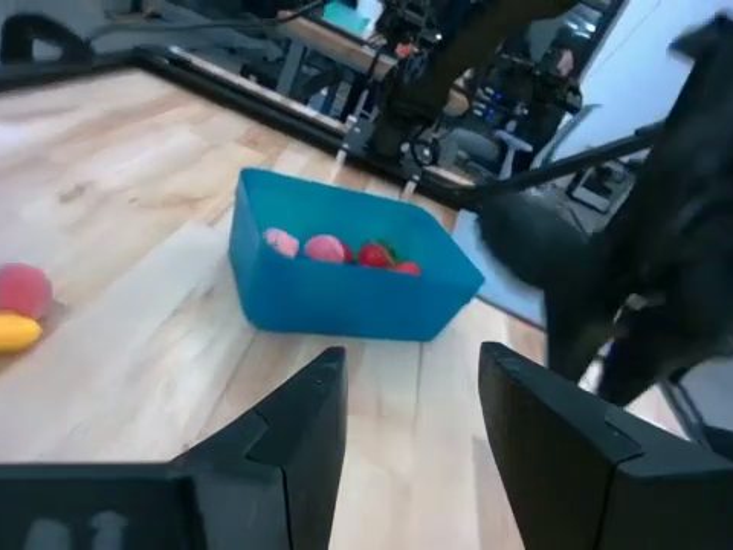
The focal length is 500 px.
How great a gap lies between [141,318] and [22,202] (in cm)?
14.1

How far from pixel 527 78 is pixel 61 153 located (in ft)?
6.645

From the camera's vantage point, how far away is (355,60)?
1.876m

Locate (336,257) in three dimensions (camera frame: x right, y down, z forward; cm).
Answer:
(-2.4, -1.4, 40.4)

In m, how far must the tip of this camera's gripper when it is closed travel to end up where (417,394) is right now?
0.255

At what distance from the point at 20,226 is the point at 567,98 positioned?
1844 millimetres

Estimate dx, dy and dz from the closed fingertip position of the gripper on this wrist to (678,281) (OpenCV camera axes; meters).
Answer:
(0.139, -0.017, 0.126)

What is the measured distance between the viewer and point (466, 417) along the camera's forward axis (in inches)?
13.94

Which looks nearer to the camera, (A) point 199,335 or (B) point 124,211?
(A) point 199,335

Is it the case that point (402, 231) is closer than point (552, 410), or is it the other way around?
point (552, 410)

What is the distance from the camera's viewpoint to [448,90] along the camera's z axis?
636mm

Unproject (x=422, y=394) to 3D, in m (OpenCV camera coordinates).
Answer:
(0.040, 0.087, 0.356)

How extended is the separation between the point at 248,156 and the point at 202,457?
564mm

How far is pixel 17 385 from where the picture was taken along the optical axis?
0.781 feet

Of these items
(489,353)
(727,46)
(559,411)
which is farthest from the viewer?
(727,46)

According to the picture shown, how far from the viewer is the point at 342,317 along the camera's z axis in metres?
0.359

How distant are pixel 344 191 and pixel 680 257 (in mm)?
271

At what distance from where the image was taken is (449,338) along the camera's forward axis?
43.4cm

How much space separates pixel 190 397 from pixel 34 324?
0.088 metres

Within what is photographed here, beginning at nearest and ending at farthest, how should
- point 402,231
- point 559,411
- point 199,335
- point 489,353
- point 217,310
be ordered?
point 559,411 → point 489,353 → point 199,335 → point 217,310 → point 402,231

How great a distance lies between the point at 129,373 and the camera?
0.271 meters

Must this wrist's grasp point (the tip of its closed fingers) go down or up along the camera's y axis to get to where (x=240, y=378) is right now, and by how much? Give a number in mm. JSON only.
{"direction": "down", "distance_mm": 43}

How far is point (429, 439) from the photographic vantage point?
1.057 feet

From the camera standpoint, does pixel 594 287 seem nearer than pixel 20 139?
Yes

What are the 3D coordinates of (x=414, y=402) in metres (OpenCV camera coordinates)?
(0.033, 0.089, 0.345)

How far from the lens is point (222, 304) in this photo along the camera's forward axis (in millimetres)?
351

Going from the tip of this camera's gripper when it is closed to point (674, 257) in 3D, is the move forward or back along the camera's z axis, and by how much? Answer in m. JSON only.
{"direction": "forward", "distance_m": 0.124}
